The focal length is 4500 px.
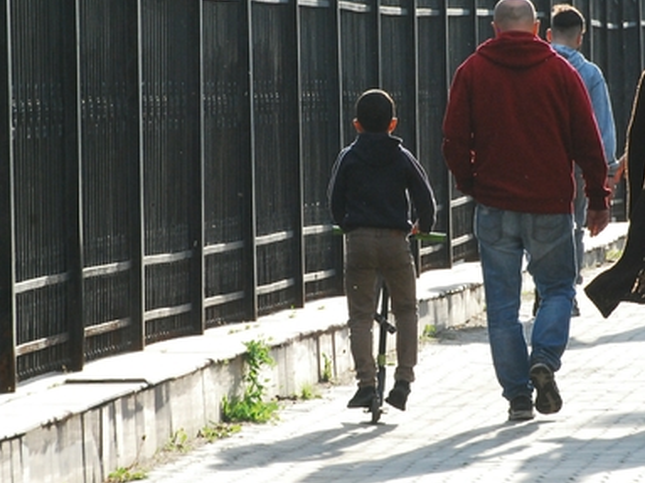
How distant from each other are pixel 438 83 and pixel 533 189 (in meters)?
11.4

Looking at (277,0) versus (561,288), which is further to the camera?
(277,0)

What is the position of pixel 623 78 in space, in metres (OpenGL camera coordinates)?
(2.95, 1.60, -43.98)

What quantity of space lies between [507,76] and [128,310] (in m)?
1.99

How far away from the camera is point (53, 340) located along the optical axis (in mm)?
18427

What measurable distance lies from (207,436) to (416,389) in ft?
10.2

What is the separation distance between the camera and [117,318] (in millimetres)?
19877

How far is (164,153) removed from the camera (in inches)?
831

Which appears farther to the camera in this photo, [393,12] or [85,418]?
[393,12]

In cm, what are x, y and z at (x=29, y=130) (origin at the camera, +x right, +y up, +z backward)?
(-117, 44, -1799)

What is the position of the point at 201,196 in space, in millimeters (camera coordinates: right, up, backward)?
(-586, 220, -21744)

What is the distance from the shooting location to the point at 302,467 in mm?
17165

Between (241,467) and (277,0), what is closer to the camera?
(241,467)

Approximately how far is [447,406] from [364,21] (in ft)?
24.0

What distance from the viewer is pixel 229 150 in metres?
22.8

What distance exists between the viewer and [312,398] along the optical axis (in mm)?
21477

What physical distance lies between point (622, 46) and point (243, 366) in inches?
953

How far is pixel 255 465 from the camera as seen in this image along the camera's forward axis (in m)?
17.4

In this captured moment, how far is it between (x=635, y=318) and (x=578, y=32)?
248 centimetres

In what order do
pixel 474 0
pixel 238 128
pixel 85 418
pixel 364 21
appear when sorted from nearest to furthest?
pixel 85 418, pixel 238 128, pixel 364 21, pixel 474 0

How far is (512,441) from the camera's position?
59.4 ft

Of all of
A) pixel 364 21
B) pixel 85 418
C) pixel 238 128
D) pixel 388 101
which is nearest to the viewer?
pixel 85 418

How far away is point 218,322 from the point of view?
22482 millimetres
